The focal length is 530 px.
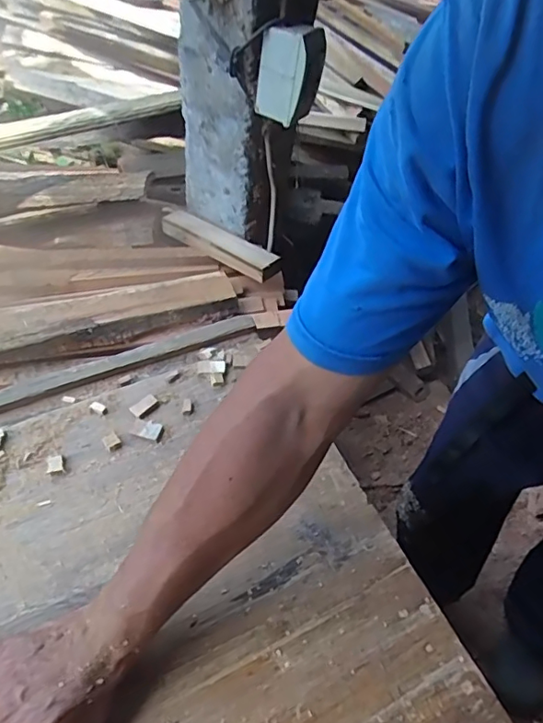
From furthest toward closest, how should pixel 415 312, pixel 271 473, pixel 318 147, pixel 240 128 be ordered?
pixel 318 147 → pixel 240 128 → pixel 271 473 → pixel 415 312

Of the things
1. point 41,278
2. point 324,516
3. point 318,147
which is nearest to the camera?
point 324,516

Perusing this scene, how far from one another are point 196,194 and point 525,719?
120.8 centimetres

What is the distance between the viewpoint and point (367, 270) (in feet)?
0.96

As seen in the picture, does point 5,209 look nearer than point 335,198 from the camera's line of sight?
Yes

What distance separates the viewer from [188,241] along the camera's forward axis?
1.05m

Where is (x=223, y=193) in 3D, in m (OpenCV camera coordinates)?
(-0.091, -0.316, 1.002)

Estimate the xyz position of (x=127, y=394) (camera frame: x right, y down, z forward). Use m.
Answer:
(-0.163, 0.037, 0.602)

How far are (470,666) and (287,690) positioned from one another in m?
0.16

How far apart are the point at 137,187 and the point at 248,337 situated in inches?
20.69

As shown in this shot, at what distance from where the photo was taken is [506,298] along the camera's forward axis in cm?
29.3

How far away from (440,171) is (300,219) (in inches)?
39.16

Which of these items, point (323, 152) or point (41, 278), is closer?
point (41, 278)

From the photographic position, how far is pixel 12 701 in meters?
0.37

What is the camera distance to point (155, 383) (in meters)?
0.61

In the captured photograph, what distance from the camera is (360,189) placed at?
0.30m

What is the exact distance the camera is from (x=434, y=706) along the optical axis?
0.43m

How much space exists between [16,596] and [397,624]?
332 mm

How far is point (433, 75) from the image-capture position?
0.25 m

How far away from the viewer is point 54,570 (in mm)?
474

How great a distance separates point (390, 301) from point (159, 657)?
34.6 cm

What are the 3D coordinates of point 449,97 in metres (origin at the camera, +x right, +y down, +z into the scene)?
(0.080, -0.118, 0.239)

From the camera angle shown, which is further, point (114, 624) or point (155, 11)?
point (155, 11)
